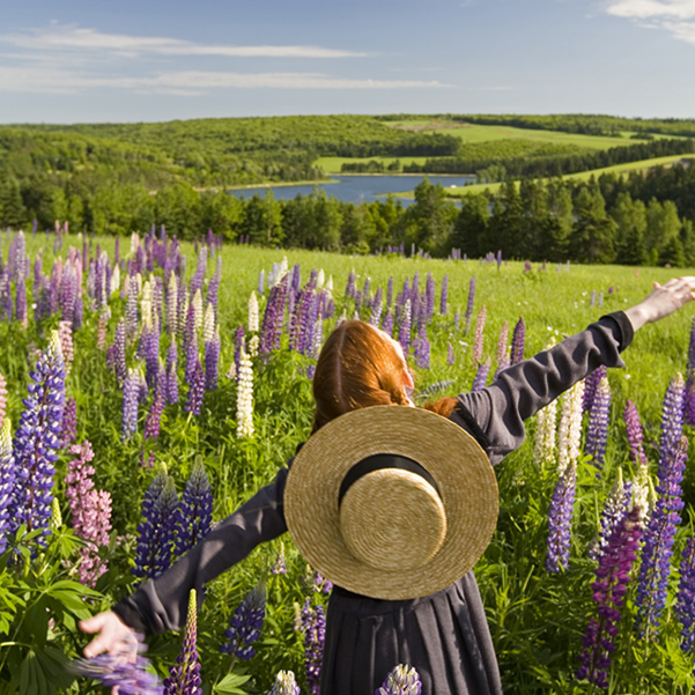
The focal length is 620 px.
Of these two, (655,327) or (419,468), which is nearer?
(419,468)

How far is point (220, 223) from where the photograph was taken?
47.0 m

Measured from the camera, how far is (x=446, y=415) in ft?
7.39

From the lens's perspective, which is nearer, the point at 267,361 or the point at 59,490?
the point at 59,490

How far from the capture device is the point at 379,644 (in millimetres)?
2123

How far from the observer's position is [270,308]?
5.95m

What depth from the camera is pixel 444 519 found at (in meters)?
1.85

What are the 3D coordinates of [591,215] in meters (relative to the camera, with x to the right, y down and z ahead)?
(22.71, -12.27, 58.06)

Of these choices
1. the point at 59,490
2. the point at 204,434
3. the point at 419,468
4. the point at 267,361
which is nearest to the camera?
the point at 419,468

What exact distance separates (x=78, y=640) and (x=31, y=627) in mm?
531

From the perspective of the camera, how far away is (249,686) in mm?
2291

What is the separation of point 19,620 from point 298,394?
357 cm

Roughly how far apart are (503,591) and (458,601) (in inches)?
35.6

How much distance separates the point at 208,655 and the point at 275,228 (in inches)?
1905

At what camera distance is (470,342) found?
855 cm

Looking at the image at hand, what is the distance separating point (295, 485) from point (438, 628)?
0.72 meters

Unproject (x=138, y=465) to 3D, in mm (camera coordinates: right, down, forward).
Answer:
(-1448, 816, 4316)

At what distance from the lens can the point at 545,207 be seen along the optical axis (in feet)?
196

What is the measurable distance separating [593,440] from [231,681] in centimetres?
312

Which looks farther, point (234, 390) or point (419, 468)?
point (234, 390)

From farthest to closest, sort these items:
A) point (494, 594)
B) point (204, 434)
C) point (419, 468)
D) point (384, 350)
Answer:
point (204, 434) > point (494, 594) > point (384, 350) > point (419, 468)

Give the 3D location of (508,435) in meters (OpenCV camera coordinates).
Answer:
(0.63, 0.35, 2.46)

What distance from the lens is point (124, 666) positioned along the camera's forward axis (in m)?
1.56
